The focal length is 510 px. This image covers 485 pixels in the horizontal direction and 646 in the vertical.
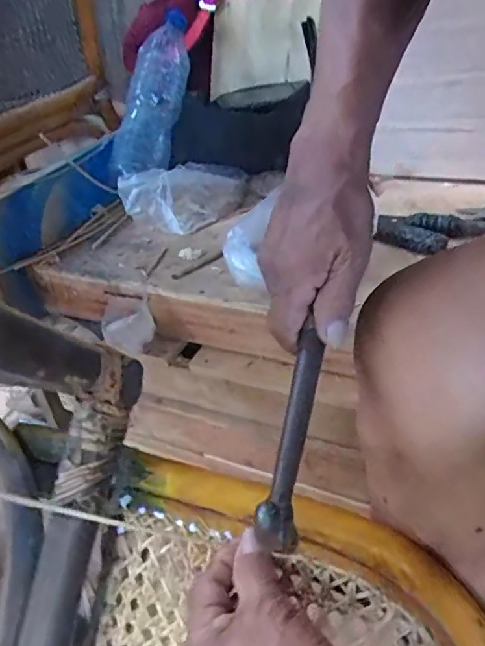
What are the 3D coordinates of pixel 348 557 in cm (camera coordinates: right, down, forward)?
(6.5, 14.4, 31.2)

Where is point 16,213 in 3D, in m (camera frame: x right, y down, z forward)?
(-0.264, -0.127, 0.600)

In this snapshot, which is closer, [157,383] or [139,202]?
[157,383]

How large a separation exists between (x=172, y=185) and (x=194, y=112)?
212 mm

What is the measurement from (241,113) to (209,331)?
0.379 m

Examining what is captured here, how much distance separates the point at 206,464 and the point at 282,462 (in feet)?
1.175

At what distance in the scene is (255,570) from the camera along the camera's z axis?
0.290 meters

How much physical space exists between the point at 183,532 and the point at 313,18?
75.6cm

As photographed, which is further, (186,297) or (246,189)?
(246,189)

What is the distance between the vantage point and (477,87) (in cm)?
65.7

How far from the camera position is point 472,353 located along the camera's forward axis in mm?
308

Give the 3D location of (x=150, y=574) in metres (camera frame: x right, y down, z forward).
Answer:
(-0.059, 0.163, 0.327)

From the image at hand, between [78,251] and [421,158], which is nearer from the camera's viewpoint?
[78,251]

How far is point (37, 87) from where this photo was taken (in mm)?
1064

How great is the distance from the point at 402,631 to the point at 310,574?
0.192ft

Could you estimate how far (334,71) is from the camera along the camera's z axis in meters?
0.336

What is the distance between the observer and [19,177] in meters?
1.103

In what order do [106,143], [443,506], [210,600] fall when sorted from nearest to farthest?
1. [210,600]
2. [443,506]
3. [106,143]

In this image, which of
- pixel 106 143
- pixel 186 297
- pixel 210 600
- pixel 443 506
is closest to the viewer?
pixel 210 600

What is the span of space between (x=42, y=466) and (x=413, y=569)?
25.8 cm

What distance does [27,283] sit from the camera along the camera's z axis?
23.78 inches

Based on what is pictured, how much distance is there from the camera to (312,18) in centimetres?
78.3

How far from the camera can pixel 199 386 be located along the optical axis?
553 millimetres
